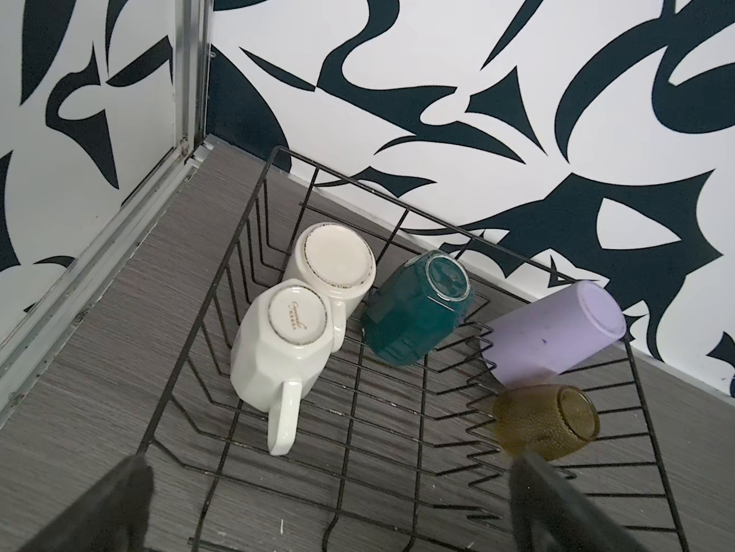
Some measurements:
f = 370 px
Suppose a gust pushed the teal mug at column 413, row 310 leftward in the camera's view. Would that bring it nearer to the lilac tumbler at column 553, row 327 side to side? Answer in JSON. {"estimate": "no"}
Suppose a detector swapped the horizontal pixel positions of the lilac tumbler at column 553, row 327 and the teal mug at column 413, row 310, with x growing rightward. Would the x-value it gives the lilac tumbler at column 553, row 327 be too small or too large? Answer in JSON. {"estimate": "too small"}
